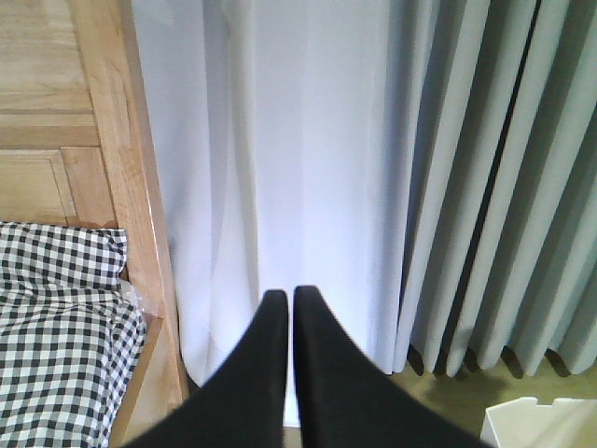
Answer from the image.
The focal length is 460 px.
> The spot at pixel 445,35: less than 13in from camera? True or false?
False
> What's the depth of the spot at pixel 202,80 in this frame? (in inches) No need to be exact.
About 32in
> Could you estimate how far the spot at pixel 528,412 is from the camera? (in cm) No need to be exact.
About 66cm
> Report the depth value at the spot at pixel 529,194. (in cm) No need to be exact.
About 101cm
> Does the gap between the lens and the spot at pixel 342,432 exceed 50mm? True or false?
True
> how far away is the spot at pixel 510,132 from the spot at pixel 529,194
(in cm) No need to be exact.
About 19cm
